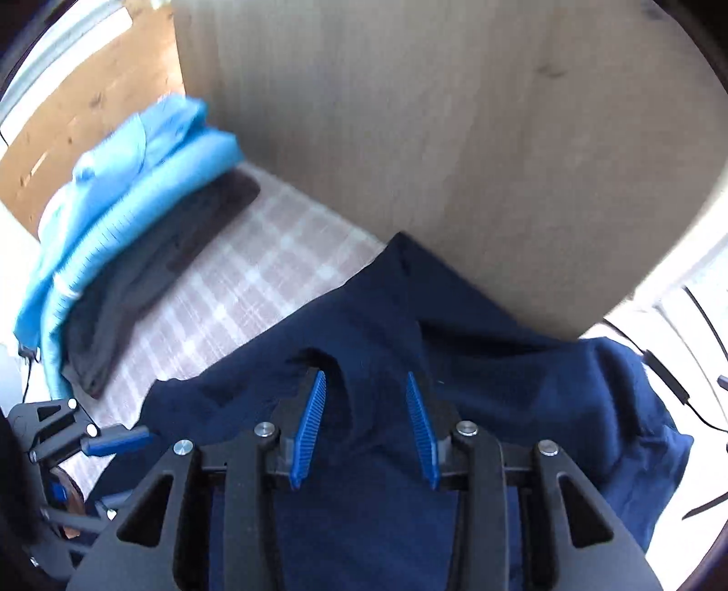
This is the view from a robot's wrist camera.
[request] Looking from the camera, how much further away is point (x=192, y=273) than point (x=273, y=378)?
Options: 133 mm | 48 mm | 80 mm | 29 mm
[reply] 80 mm
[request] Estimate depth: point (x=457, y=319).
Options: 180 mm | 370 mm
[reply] 180 mm
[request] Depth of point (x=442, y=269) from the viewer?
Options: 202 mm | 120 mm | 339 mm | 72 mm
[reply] 202 mm
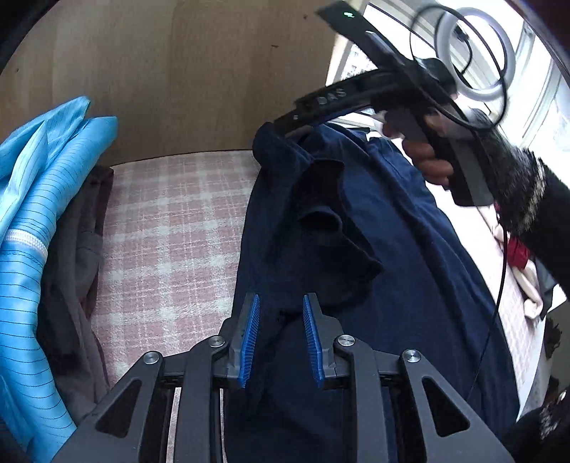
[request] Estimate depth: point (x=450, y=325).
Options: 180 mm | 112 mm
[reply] 180 mm
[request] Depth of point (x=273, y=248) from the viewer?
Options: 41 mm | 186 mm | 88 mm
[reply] 186 mm
